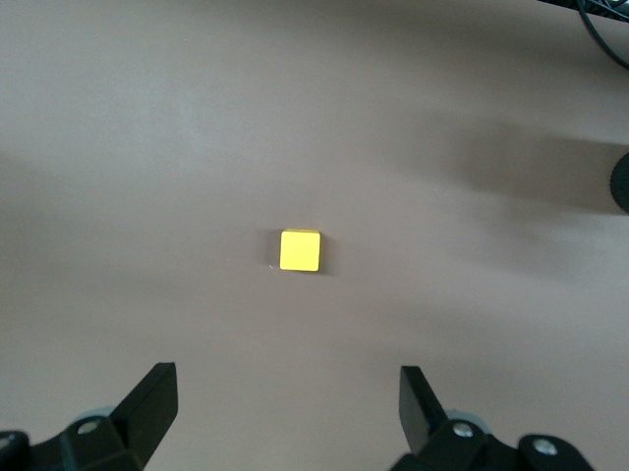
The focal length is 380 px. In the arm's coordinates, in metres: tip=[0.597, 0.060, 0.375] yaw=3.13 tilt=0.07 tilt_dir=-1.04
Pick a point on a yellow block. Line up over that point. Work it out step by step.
Yellow block: at (300, 245)
Going straight down, the gripper lands at: (315, 268)
Gap right in the picture ≈ -0.018 m
Gap up in the picture ≈ 0.030 m
Picture right, in the arm's axes = (cos(yaw), sin(yaw)) = (cos(3.13), sin(3.13)) = (-1.000, 0.012)
Picture up, in the arm's axes = (-sin(yaw), cos(yaw)) = (-0.012, -1.000)
Move = gap right × picture right + gap up × picture up = -0.018 × (-1.000, 0.012) + 0.030 × (-0.012, -1.000) = (0.018, -0.030) m
New position = tip + move = (0.597, 0.060) + (0.018, -0.030) = (0.615, 0.030) m
Distance to move = √(0.018² + (-0.030)²) = 0.035 m
Lined up to begin with (within 0.02 m)? 0.035 ≥ 0.02, so no
